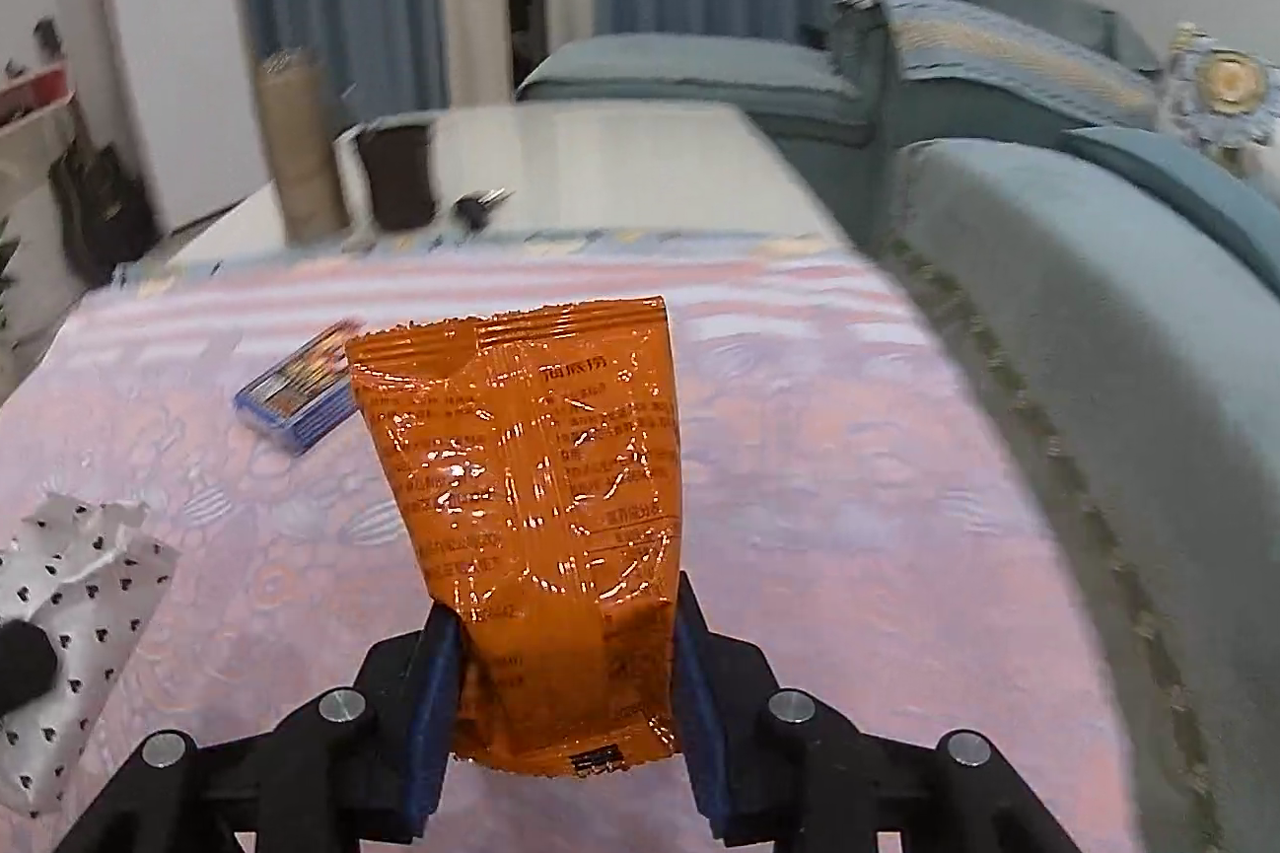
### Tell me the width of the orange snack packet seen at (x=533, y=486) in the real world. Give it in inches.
1.9 in

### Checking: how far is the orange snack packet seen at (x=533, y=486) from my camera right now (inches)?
4.1 in

